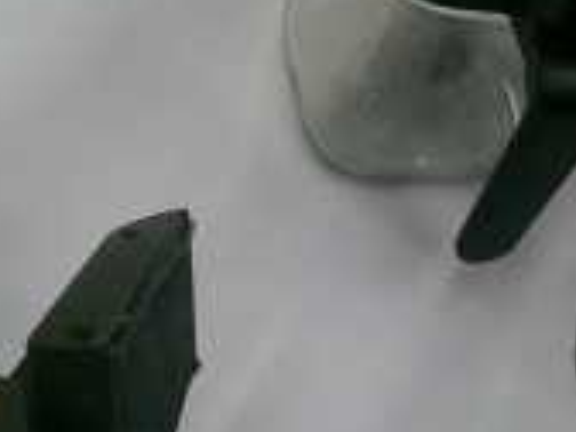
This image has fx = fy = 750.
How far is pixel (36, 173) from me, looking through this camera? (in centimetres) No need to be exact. 19cm
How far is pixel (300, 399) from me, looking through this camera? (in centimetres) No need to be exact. 17cm
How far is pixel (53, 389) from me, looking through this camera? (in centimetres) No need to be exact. 7cm
